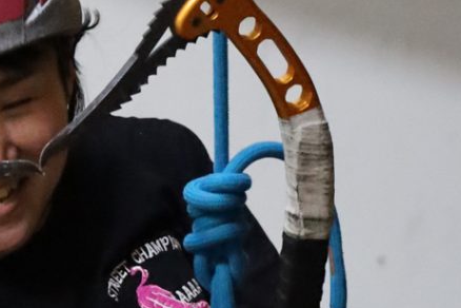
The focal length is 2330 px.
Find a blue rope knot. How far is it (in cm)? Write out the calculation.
Location: (217, 224)
Opposite edges: (212, 290), (220, 172)
Size in the image = √((220 - 212)² + (290 - 172)²) = 118 px
Actual size ≈ 9.2 cm
Depth = focal length × actual size / size in the image = 2330 × 9.2 / 118 = 181.7 cm
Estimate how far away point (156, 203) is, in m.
1.99
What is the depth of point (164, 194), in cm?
200.5
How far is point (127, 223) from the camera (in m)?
1.97
